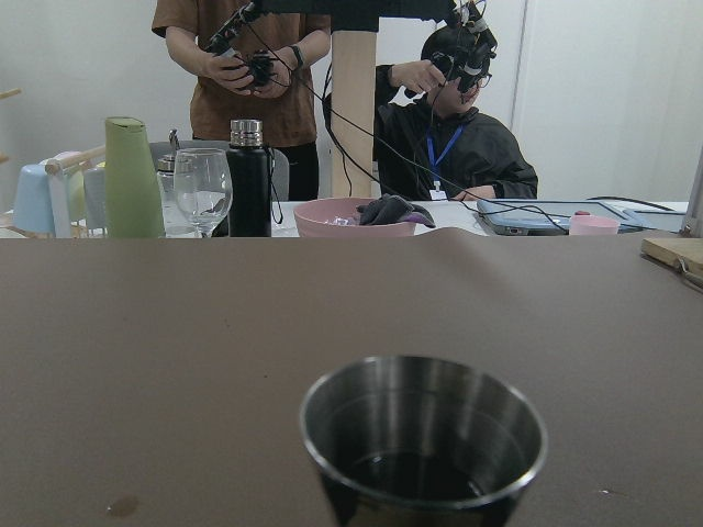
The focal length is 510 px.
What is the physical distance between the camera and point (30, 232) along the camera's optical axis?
0.717m

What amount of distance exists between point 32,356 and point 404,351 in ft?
0.835

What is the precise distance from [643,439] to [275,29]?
1471 mm

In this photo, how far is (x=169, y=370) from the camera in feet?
1.090

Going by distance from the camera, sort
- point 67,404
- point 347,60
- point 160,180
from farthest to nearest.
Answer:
point 347,60 > point 160,180 > point 67,404

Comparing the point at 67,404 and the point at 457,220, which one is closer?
the point at 67,404

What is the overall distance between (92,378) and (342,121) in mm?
952

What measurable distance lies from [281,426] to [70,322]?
0.216m

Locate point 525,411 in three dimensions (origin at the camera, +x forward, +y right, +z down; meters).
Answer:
(0.103, 0.035, 0.029)

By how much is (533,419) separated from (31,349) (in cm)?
36.0

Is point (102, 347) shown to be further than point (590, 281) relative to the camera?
No

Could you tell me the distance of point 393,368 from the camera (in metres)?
0.124

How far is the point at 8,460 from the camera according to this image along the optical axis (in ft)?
0.818

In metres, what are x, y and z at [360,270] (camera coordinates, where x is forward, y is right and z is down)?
(0.519, 0.009, 0.004)

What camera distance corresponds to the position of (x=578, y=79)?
254.9 centimetres

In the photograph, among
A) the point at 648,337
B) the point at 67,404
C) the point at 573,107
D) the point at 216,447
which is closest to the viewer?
the point at 216,447

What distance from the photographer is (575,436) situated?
0.279m

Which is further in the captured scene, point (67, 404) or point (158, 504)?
point (67, 404)

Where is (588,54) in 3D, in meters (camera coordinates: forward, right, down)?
(2.513, 1.164, -1.048)

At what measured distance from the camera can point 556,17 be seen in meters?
2.437

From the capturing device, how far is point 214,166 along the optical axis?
2.174 feet

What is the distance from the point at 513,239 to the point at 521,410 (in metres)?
0.569

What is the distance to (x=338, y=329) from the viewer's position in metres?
0.393
